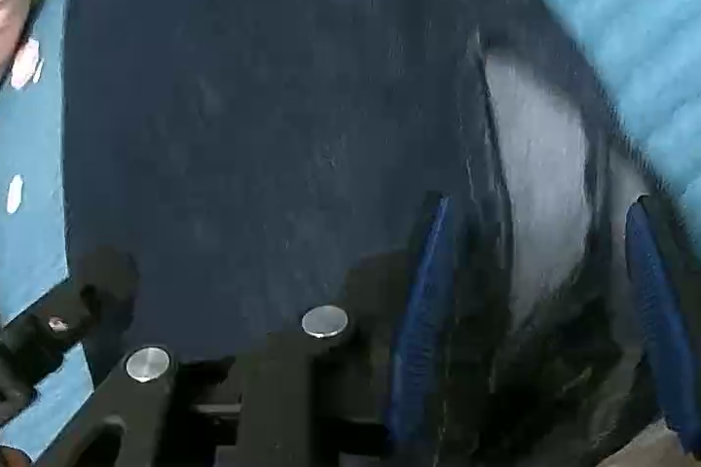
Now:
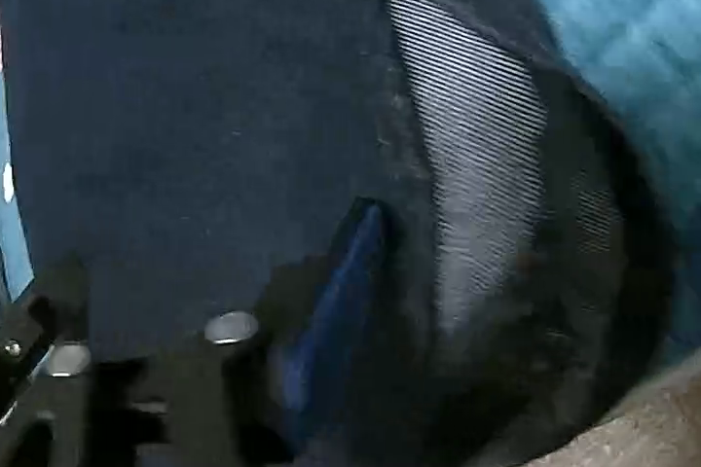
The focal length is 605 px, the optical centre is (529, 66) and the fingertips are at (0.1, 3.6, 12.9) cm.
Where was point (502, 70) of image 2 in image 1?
[574, 130]
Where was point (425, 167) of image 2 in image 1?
[505, 192]
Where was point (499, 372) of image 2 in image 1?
[551, 377]
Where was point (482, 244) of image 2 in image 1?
[546, 261]
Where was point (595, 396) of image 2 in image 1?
[622, 420]
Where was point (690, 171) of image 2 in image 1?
out of view
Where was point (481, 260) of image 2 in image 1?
[544, 274]
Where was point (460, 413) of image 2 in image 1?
[507, 422]
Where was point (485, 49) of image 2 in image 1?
[562, 111]
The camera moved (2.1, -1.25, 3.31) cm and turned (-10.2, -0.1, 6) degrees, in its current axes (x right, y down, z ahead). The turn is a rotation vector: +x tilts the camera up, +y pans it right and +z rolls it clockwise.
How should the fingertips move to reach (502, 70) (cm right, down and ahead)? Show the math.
Same point in image 1: (574, 130)
Lens distortion: small
With the camera's turn undone = (574, 130) rotated by (10.2, 0.1, -6) degrees = (576, 17)
Disparity in x = 576 − 502 = 74 px
Pixels from centre = 576 − 529 = 47 px
Depth = (focal length × move right − pixels from centre × move ahead) ÷ disparity = (605 × 2.1 − 47 × 3.31) ÷ 74 = (1270.5 − 155.57) ÷ 74 = 1114.93 ÷ 74 = 15.1 cm
Right of the camera = (x − centre x) × depth ÷ focal length = (502 − 529) × 15.1 ÷ 605 = -0.7 cm
Down from the camera = (y − centre y) × depth ÷ focal length = (70 − 66) × 15.1 ÷ 605 = 0.1 cm
From the fingertips = (right, down, depth) − fingertips = (-0.7, 0.1, 15.1) − (0.1, 3.6, 12.9) = (-0.8, -3.5, 2.2) cm
If I closed now, would that point be between the fingertips? no
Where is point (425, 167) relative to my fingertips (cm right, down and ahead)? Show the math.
Same point in image 1: (505, 192)
Lens distortion: small
With the camera's turn undone = (505, 192) rotated by (10.2, 0.1, -6) degrees = (514, 84)
Disparity in x = 514 − 425 = 89 px
Pixels from centre = 514 − 529 = -15 px
Depth = (focal length × move right − pixels from centre × move ahead) ÷ disparity = (605 × 2.1 − (-15) × 3.31) ÷ 89 = (1270.5 − (-49.65)) ÷ 89 = 1320.15 ÷ 89 = 14.8 cm
Right of the camera = (x − centre x) × depth ÷ focal length = (425 − 529) × 14.8 ÷ 605 = -2.5 cm
Down from the camera = (y − centre y) × depth ÷ focal length = (167 − 66) × 14.8 ÷ 605 = 2.5 cm
From the fingertips = (right, down, depth) − fingertips = (-2.5, 2.5, 14.8) − (0.1, 3.6, 12.9) = (-2.6, -1.1, 1.9) cm
If I closed now, would that point be between the fingertips? no
